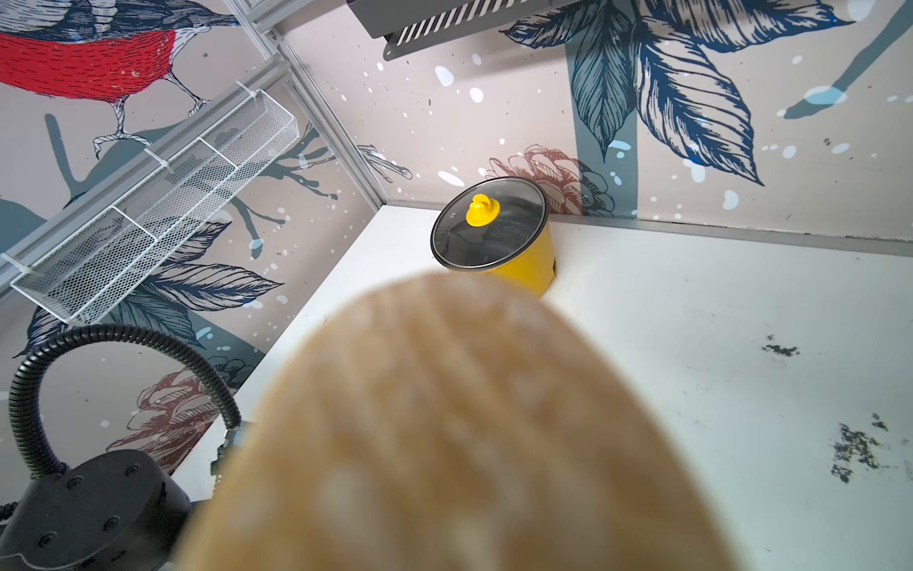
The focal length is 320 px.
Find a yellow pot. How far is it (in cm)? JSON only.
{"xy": [490, 232], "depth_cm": 42.9}
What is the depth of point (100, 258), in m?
0.50
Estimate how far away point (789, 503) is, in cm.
27.6
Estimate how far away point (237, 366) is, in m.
0.71
